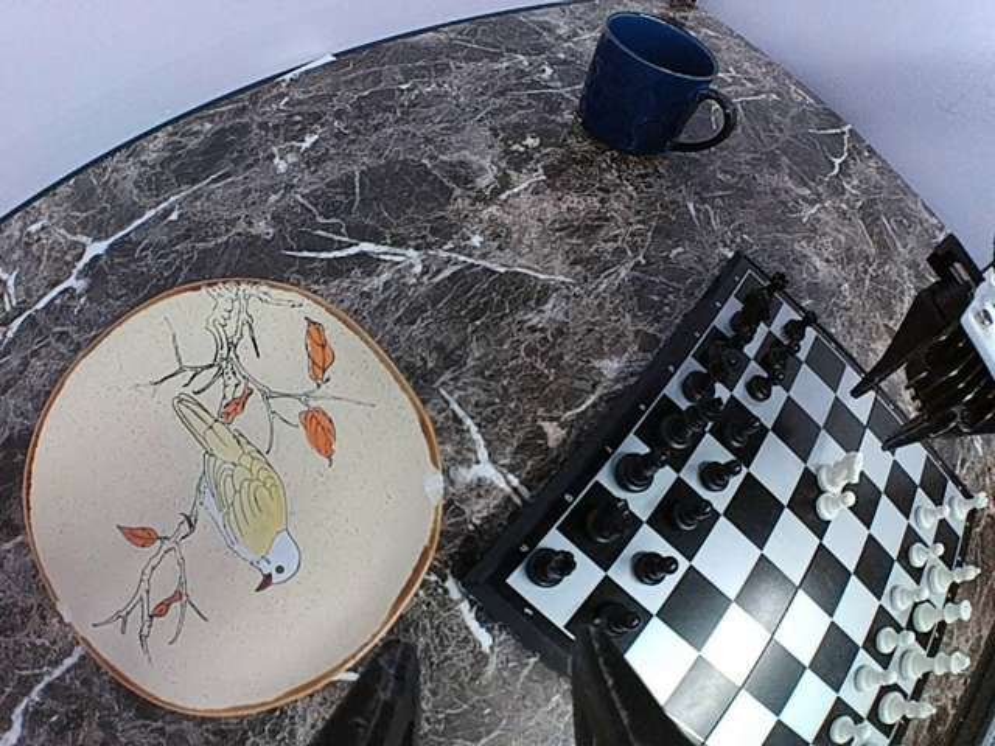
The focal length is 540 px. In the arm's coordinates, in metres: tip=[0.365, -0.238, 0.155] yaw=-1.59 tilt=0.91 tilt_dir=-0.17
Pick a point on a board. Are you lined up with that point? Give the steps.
Board: at (751, 641)
Where the gripper would land if lowered straight down: (436, 641)
Error right in the picture ~ 0.152 m
Error up in the picture ~ -0.013 m
Picture right, in the arm's axes = (cos(yaw), sin(yaw)) = (cos(-1.59), sin(-1.59)) = (-0.019, -1.000)
Picture up, in the arm's axes = (-sin(yaw), cos(yaw)) = (1.000, -0.019)
Move = error right * picture right + error up * picture up = 0.152 * (-0.019, -1.000) + (-0.013) * (1.000, -0.019) = (-0.016, -0.152) m
Goal = tip + move = (0.365, -0.238) + (-0.016, -0.152) = (0.349, -0.390) m
Distance to move = sqrt((-0.016)**2 + (-0.152)**2) = 0.153 m
Lined up (within 0.02 m)? 0.153 >= 0.02, so no
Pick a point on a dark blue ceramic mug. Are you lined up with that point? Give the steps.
Dark blue ceramic mug: at (650, 73)
Where the gripper would land if lowered straight down: (436, 641)
Error right in the picture ~ 0.123 m
Error up in the picture ~ 0.322 m
Picture right, in the arm's axes = (cos(yaw), sin(yaw)) = (cos(-1.59), sin(-1.59)) = (-0.019, -1.000)
Picture up, in the arm's axes = (-sin(yaw), cos(yaw)) = (1.000, -0.019)
Move = error right * picture right + error up * picture up = 0.123 * (-0.019, -1.000) + 0.322 * (1.000, -0.019) = (0.320, -0.129) m
Goal = tip + move = (0.365, -0.238) + (0.320, -0.129) = (0.685, -0.367) m
Distance to move = sqrt(0.320**2 + (-0.129)**2) = 0.345 m
Lined up (within 0.02 m)? 0.345 >= 0.02, so no
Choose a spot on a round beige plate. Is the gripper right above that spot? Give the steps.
Round beige plate: at (233, 481)
Where the gripper would land if lowered straight down: (436, 641)
Error right in the picture ~ -0.095 m
Error up in the picture ~ 0.066 m
Picture right, in the arm's axes = (cos(yaw), sin(yaw)) = (cos(-1.59), sin(-1.59)) = (-0.019, -1.000)
Picture up, in the arm's axes = (-sin(yaw), cos(yaw)) = (1.000, -0.019)
Move = error right * picture right + error up * picture up = -0.095 * (-0.019, -1.000) + 0.066 * (1.000, -0.019) = (0.068, 0.094) m
Goal = tip + move = (0.365, -0.238) + (0.068, 0.094) = (0.433, -0.144) m
Distance to move = sqrt(0.068**2 + 0.094**2) = 0.116 m
Lined up (within 0.02 m)? 0.116 >= 0.02, so no
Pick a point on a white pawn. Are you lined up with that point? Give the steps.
White pawn: at (837, 474)
Where the gripper would land if lowered straight down: (436, 641)
Error right in the picture ~ 0.218 m
Error up in the picture ~ 0.069 m
Picture right, in the arm's axes = (cos(yaw), sin(yaw)) = (cos(-1.59), sin(-1.59)) = (-0.019, -1.000)
Picture up, in the arm's axes = (-sin(yaw), cos(yaw)) = (1.000, -0.019)
Move = error right * picture right + error up * picture up = 0.218 * (-0.019, -1.000) + 0.069 * (1.000, -0.019) = (0.065, -0.219) m
Goal = tip + move = (0.365, -0.238) + (0.065, -0.219) = (0.430, -0.457) m
Distance to move = sqrt(0.065**2 + (-0.219)**2) = 0.228 m
Lined up (within 0.02 m)? 0.228 >= 0.02, so no
